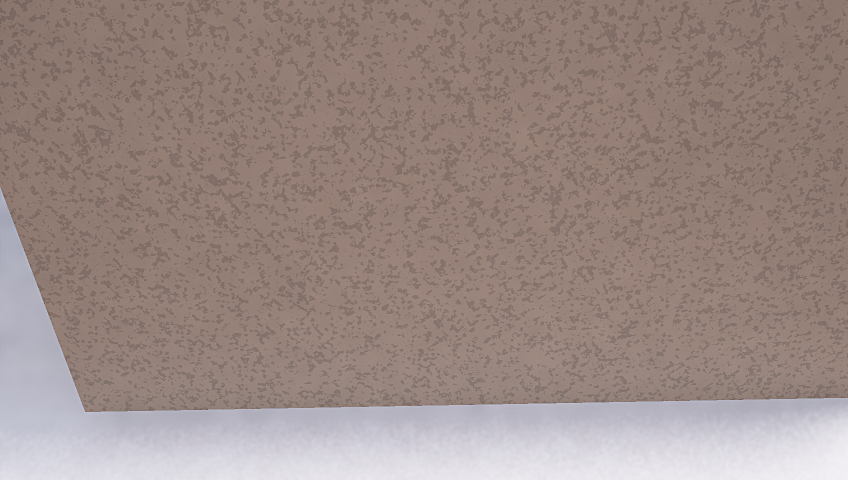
What's the depth of point (387, 248) in this frame? Give it in cm. Tell me briefly.
=> Somewhere near 33.0 centimetres.
What's the depth of point (51, 356) in this frame? Give it in cm. Tell me briefly.
=> Somewhere near 41.9 centimetres.
What's the depth of point (691, 27) in this frame? Give it in cm. Tell me briefly.
=> Somewhere near 27.7 centimetres.
What's the depth of point (397, 121) in this frame? Give it in cm. Tell me briefly.
=> Somewhere near 29.8 centimetres.
What's the depth of point (99, 359) in this frame? Give it in cm. Tell me briefly.
=> Somewhere near 36.5 centimetres.
What's the depth of point (820, 147) in this frame? Give it in cm. Tell me briefly.
=> Somewhere near 30.4 centimetres.
